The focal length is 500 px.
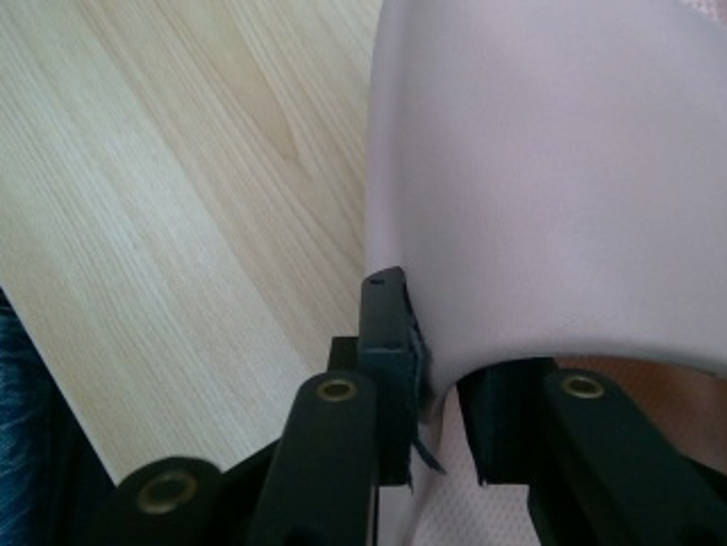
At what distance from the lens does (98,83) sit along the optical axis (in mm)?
203

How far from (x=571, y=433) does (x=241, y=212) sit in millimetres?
156

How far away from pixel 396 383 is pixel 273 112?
147mm

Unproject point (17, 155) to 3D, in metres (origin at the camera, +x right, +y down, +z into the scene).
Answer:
(-0.138, -0.047, 0.202)

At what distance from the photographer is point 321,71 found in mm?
196

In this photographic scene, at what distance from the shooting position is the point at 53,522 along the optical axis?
0.238m

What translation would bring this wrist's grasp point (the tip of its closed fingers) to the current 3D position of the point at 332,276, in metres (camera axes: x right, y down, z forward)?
(-0.026, -0.005, 0.075)

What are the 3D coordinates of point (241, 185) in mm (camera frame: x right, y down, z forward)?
(-47, -34, 193)

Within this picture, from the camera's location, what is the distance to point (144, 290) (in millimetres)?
192

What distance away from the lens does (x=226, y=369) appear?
0.185 m

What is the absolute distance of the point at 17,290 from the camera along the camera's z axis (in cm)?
19.5

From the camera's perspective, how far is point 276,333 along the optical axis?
18.6cm

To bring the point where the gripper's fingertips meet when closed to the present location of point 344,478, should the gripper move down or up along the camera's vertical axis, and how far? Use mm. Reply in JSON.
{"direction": "down", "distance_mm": 17}

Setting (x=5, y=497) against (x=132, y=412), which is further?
(x=5, y=497)

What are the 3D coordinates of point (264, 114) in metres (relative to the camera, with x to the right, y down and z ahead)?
(-0.039, -0.062, 0.196)

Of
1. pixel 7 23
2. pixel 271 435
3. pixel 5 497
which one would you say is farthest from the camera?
pixel 5 497

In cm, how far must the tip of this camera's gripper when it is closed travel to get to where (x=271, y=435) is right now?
9.9

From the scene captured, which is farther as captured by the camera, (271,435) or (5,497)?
(5,497)

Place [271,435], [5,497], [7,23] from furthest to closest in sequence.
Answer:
[5,497]
[7,23]
[271,435]

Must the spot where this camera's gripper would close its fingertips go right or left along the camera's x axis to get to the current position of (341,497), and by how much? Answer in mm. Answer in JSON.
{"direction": "left", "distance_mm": 17}

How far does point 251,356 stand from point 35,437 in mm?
134

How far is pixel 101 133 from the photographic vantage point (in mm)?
201

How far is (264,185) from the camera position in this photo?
19.3cm

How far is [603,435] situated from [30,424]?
0.864 ft

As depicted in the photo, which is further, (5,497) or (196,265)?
(5,497)

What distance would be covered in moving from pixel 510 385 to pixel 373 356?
2.2 centimetres
